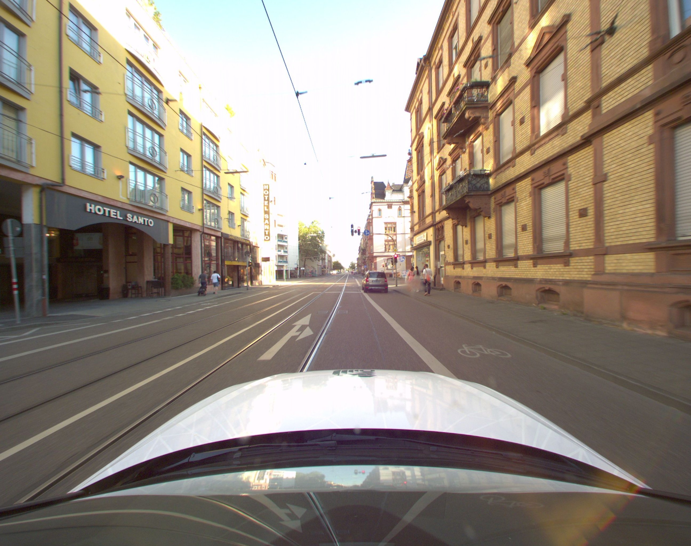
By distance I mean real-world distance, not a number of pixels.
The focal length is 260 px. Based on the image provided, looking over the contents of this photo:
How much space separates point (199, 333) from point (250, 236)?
2626cm

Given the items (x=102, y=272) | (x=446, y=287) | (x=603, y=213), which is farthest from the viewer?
(x=102, y=272)

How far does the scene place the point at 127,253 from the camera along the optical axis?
18199 millimetres

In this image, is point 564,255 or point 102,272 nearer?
point 564,255

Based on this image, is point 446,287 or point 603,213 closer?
point 603,213

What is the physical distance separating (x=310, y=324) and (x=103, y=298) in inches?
570

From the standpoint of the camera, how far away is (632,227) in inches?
216

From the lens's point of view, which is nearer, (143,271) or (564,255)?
(564,255)

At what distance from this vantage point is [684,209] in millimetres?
4802

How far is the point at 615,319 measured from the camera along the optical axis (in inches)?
226

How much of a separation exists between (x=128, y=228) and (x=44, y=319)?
37.0 ft

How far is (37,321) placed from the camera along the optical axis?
8.22 m

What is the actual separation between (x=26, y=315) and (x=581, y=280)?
1737cm

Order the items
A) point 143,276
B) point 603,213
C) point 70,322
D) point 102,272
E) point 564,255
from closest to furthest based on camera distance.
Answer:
point 603,213, point 564,255, point 70,322, point 143,276, point 102,272

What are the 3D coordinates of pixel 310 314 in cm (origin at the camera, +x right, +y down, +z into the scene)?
(-136, 146, 884)

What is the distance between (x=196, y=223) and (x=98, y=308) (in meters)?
10.4

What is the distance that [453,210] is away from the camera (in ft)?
44.2

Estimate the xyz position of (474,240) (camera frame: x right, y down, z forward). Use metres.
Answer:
(6.25, -1.54, 12.99)

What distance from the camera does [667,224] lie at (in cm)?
499

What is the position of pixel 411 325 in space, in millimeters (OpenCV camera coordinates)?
(1691, 1472, 7182)

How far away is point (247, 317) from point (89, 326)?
4049mm

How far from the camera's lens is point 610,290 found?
5823 millimetres

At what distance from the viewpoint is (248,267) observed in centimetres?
3059
